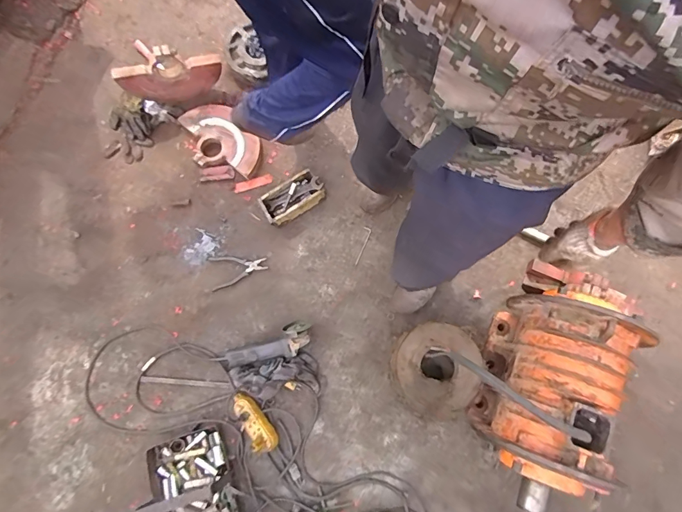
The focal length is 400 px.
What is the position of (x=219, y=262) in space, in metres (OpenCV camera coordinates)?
(-0.396, 0.023, 1.383)

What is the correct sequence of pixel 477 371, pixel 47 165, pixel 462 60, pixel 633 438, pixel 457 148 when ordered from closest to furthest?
pixel 462 60 < pixel 457 148 < pixel 477 371 < pixel 633 438 < pixel 47 165

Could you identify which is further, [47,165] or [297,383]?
[47,165]

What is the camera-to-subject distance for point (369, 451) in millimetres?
1205

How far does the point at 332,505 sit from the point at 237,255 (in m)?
0.823

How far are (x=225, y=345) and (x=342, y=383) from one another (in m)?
0.391

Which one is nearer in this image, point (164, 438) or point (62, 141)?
point (164, 438)

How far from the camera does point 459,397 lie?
1.090 m

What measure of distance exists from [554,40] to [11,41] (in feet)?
5.903

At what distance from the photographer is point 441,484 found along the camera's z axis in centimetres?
117.1

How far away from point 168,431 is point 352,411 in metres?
0.551

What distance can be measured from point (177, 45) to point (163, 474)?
1.367 meters

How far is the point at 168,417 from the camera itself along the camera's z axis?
1266 mm

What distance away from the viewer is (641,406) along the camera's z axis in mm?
1195

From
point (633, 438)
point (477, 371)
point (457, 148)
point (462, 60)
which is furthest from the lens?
point (633, 438)

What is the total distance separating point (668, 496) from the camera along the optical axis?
110.4 cm

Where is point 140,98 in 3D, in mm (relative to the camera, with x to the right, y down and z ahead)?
(-666, -531, 1431)

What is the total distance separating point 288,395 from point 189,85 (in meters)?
1.071

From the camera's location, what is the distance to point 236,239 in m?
1.408

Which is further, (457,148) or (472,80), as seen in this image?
(457,148)

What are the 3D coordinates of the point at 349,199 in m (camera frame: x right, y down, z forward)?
(0.036, -0.194, 1.372)

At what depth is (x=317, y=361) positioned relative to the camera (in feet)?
4.225

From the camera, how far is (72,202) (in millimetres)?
1433
